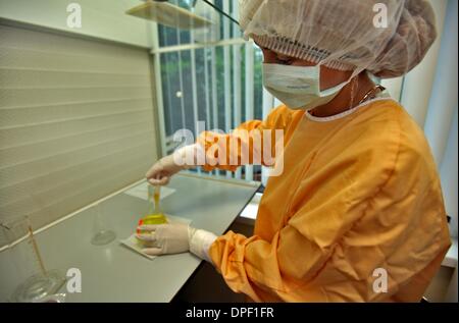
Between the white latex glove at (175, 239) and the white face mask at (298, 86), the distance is 15.7 inches.
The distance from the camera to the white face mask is 19.8 inches.
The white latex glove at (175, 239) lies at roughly 23.6 inches from the camera.
